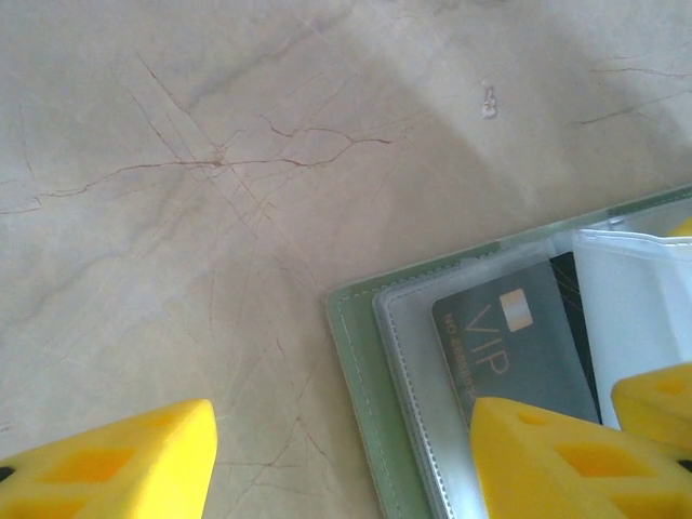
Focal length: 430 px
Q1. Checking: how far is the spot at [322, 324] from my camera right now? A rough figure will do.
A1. Approximately 12 centimetres

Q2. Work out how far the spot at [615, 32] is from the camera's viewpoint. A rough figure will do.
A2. Approximately 15 centimetres

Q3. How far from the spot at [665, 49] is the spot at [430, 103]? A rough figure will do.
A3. Approximately 10 centimetres

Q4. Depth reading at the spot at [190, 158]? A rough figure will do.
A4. Approximately 12 centimetres

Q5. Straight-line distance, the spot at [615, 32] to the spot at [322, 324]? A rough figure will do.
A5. Approximately 15 centimetres

